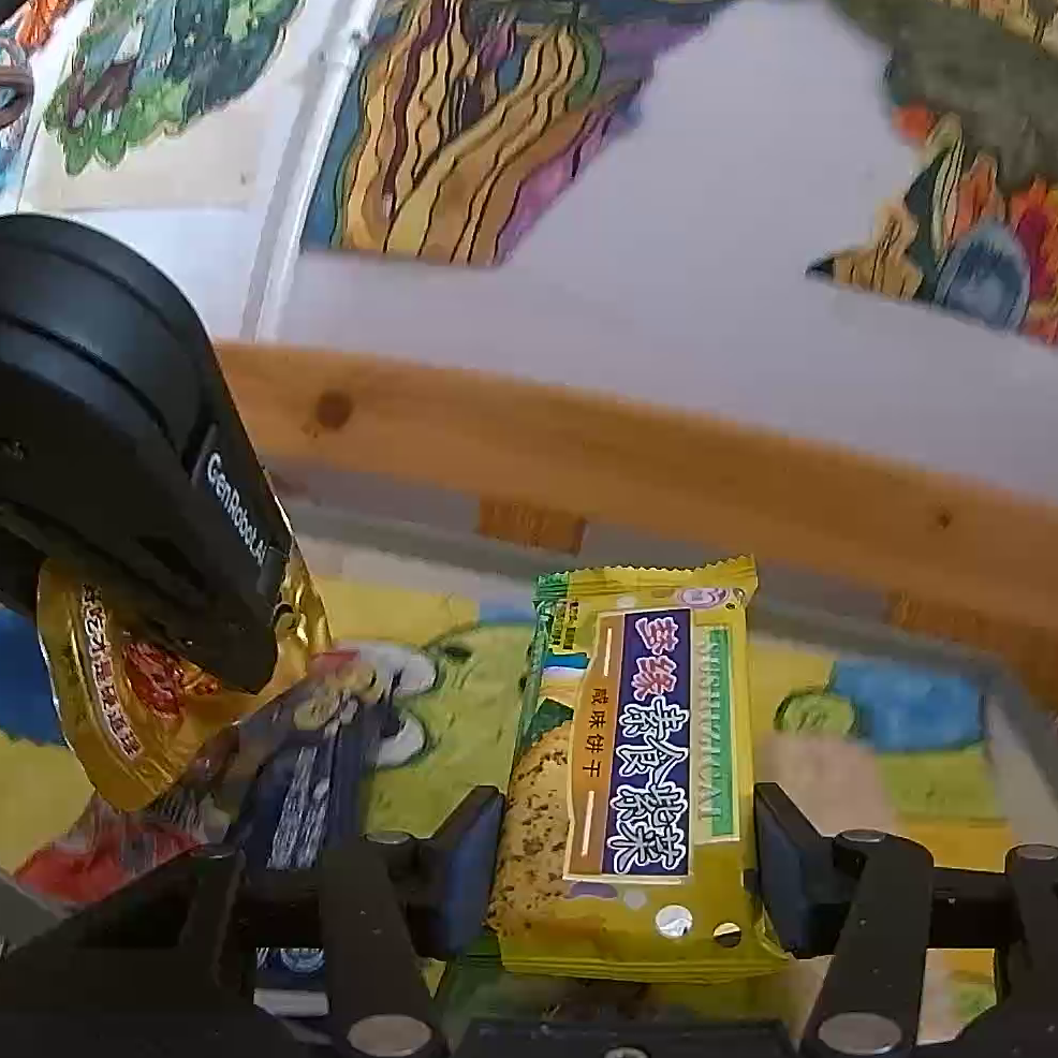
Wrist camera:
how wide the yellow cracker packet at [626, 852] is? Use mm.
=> 44 millimeters
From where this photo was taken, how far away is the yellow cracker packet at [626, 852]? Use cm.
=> 13.3 centimeters
